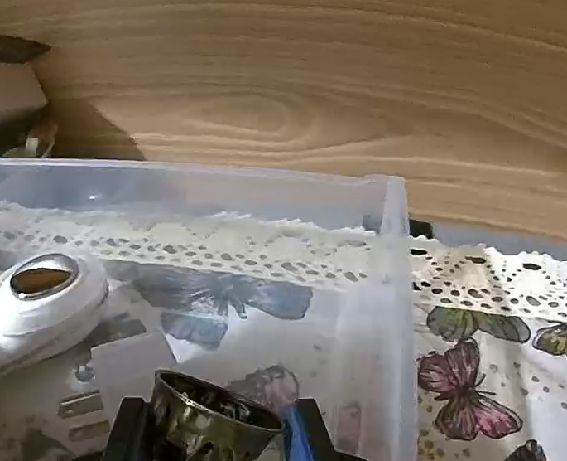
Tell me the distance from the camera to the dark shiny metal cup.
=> 10.5 centimetres
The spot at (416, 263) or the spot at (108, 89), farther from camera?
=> the spot at (108, 89)
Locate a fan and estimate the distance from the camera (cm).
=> not in this picture
